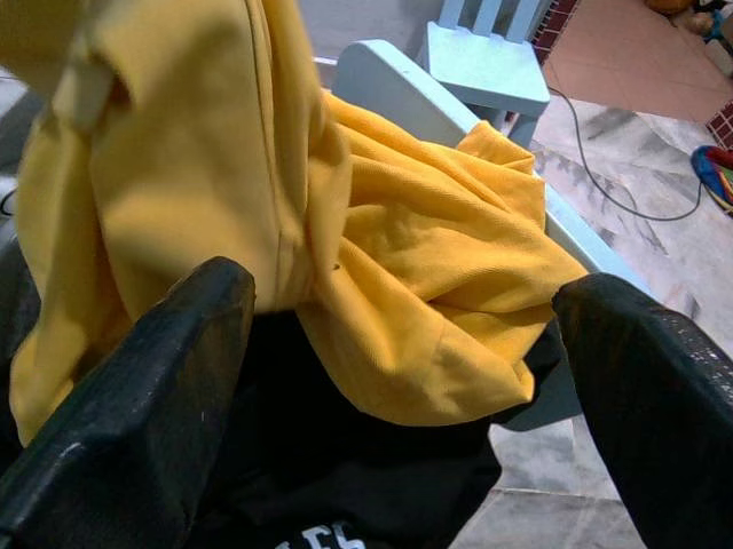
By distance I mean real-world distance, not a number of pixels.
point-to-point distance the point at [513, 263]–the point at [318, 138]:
5 inches
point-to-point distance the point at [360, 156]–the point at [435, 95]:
6 inches
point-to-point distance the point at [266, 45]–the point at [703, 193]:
66 inches
